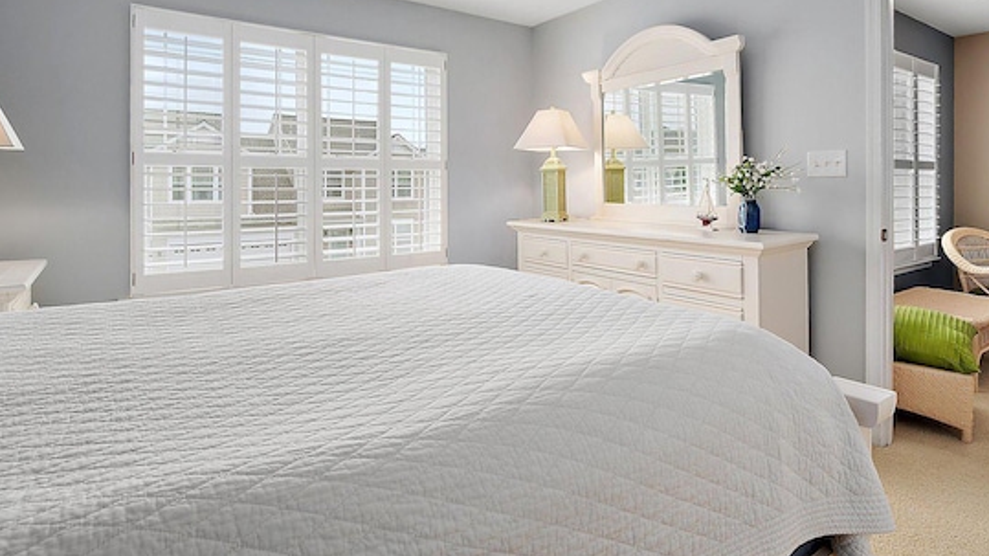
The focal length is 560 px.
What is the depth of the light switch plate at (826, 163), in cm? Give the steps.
Edges: (806, 163), (846, 163)
True span: about 20.4 cm
Span in the image = 846 - 806 = 40 px
Distance from the camera = focal length * true span / span in the image = 560 * 20.4 / 40 = 285.6 cm
